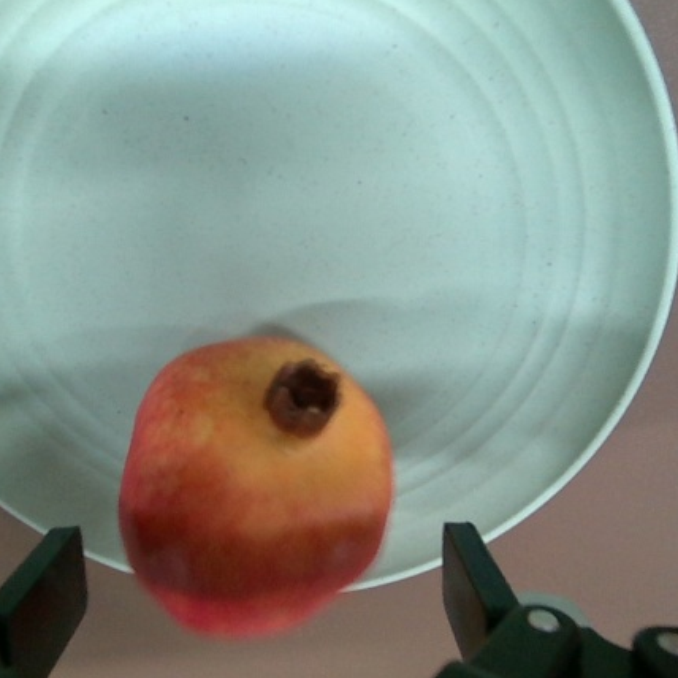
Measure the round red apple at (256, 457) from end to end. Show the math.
True size ~ 8.1 cm
Endpoints: (256, 336), (256, 634)
Size in pixels = 634 - 336 = 298 px
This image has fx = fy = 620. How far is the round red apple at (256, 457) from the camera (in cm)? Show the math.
Depth = focal length * true size / size in pixels = 620 * 8.1 / 298 = 16.9 cm
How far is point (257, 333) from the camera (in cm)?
18.8
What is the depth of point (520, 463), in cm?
18.7
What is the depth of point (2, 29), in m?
0.15
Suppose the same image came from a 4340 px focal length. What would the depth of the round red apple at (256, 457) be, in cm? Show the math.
Depth = focal length * true size / size in pixels = 4340 * 8.1 / 298 = 118.0 cm
